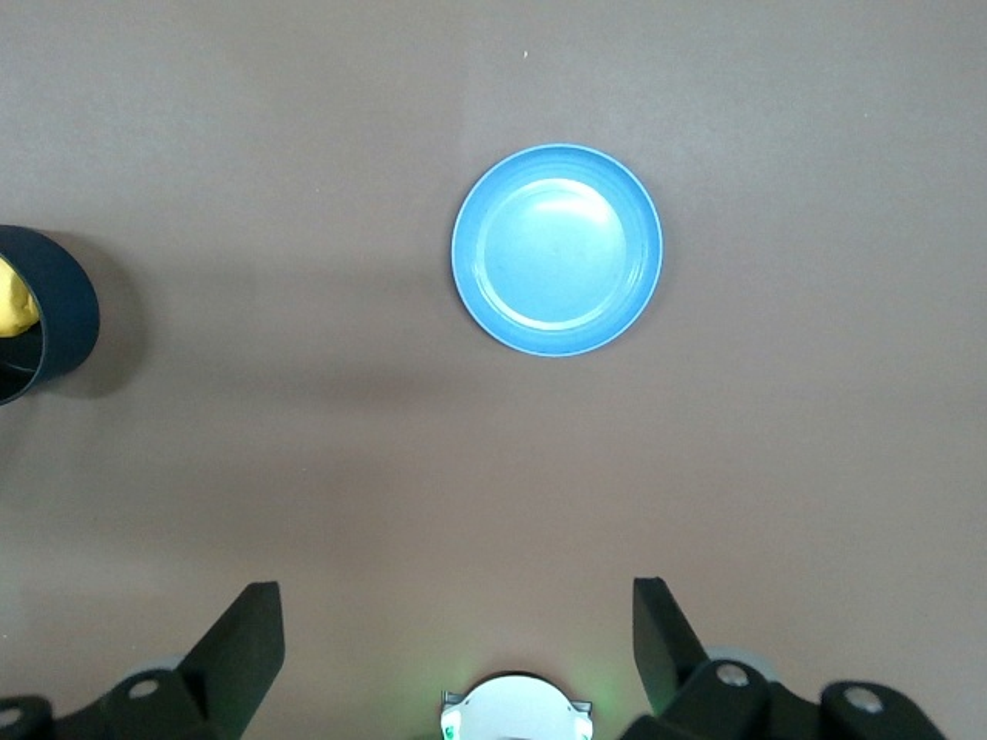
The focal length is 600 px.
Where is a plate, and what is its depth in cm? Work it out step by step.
Pixel: (557, 235)
Endpoints: (557, 144), (557, 355)
Apparent span = 355 - 144 = 211 px
Actual span ~ 19.7 cm
Distance from the camera = focal length * actual span / apparent span = 600 * 19.7 / 211 = 56.0 cm
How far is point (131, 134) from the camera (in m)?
0.564
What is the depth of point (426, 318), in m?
0.605
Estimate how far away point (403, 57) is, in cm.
53.9
